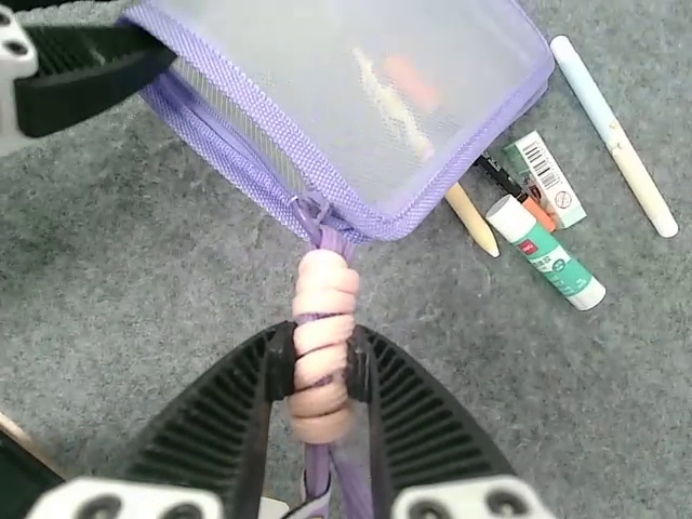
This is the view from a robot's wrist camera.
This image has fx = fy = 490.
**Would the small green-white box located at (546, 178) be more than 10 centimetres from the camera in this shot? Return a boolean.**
true

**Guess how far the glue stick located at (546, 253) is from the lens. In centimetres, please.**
27.9 centimetres

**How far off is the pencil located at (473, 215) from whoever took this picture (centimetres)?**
28.3 centimetres

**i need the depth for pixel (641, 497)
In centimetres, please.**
30.1 centimetres

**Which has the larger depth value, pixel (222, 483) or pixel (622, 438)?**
pixel (622, 438)

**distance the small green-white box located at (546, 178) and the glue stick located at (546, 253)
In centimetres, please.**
4.4 centimetres

